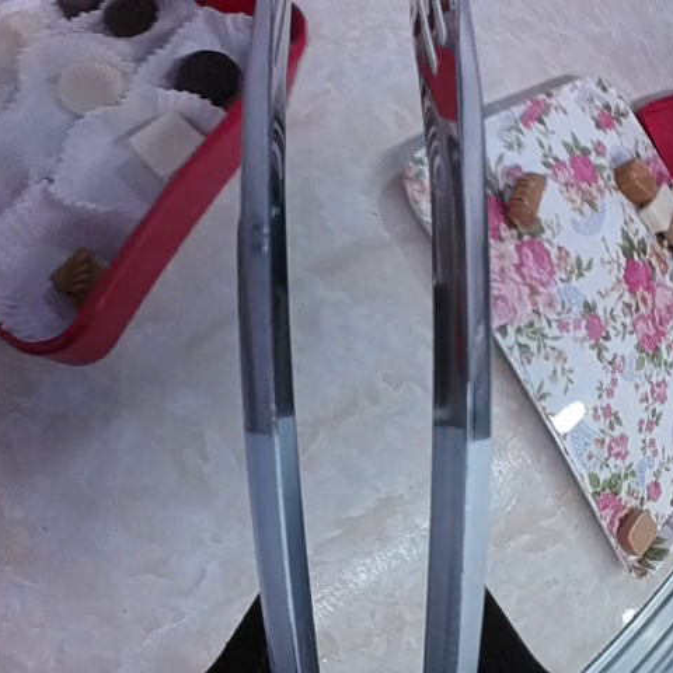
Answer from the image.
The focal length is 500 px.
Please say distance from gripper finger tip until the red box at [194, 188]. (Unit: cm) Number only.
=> 15.5
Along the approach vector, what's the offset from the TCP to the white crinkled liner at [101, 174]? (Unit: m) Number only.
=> 0.153
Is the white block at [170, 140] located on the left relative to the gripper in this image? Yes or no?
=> yes
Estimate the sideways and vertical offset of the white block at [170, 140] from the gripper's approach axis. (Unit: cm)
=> left: 8.9; up: 7.9
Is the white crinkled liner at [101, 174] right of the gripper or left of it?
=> left
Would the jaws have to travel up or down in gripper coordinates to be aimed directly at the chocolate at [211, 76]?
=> up
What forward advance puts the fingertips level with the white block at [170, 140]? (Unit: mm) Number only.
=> 158
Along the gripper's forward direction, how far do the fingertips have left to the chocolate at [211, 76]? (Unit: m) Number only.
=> 0.178
